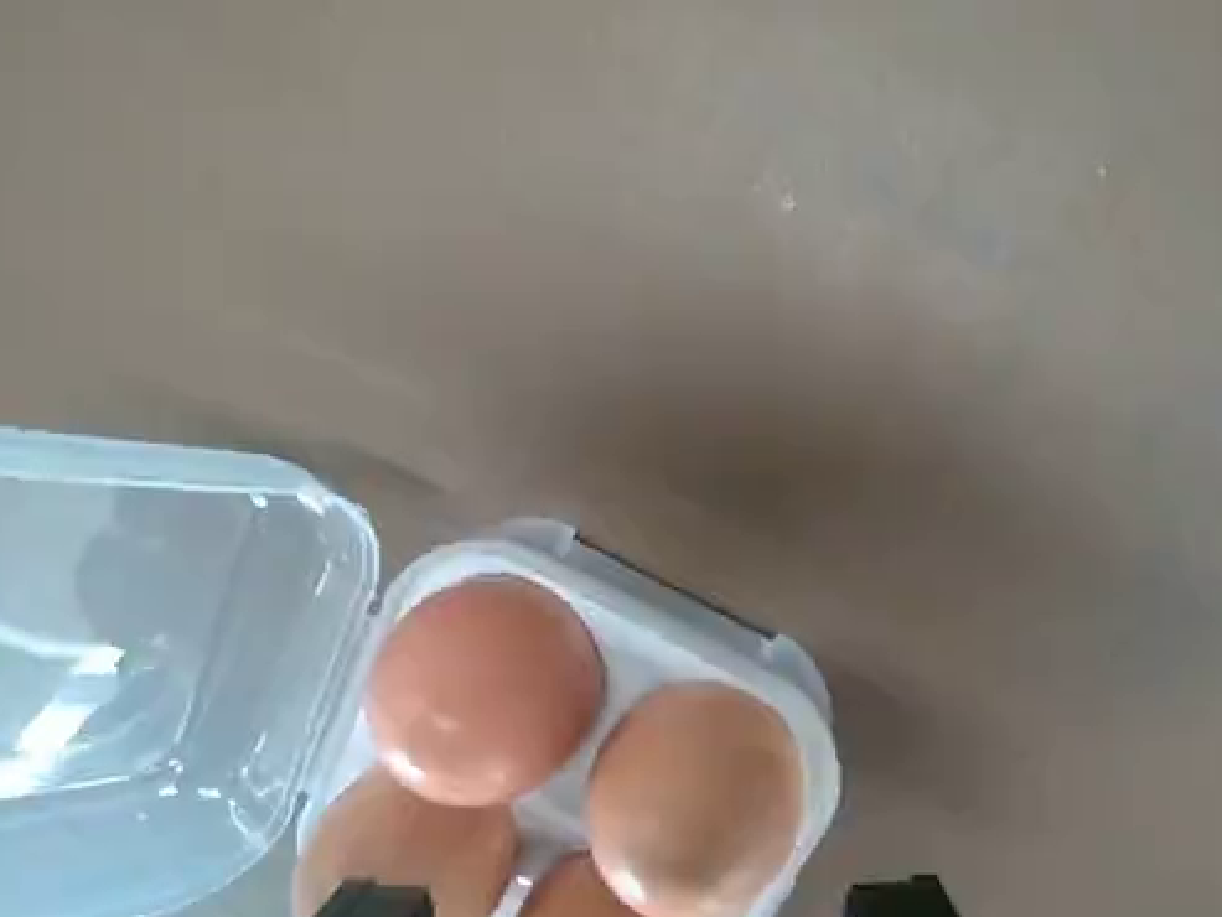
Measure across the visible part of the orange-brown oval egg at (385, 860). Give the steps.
Physical span ≈ 4.0 cm
Edge pixels: (313, 837), (500, 897)
Apparent span = sqrt((500 - 313)^2 + (897 - 837)^2) = 196 px
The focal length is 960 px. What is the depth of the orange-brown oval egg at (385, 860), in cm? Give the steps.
Depth = focal length * physical span / apparent span = 960 * 4.0 / 196 = 19.6 cm
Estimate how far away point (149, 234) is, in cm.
21.4
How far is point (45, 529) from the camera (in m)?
0.17
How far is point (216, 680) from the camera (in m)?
0.21
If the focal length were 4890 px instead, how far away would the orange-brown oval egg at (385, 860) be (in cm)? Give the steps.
Depth = focal length * physical span / apparent span = 4890 * 4.0 / 196 = 99.8 cm
